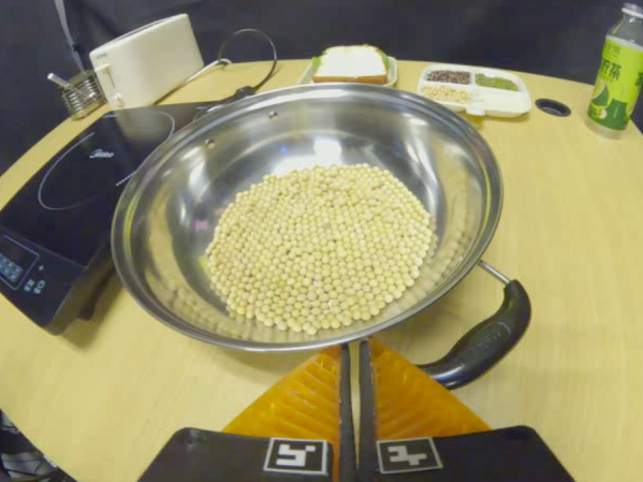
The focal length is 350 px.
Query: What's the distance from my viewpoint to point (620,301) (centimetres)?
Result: 18.7 centimetres
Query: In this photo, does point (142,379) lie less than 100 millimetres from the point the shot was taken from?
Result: Nope
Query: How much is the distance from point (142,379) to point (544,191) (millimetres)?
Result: 398 millimetres
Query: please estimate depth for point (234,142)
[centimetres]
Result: 30.0 centimetres
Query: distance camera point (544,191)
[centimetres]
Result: 27.8 centimetres
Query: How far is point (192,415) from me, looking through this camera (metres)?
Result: 0.199 metres
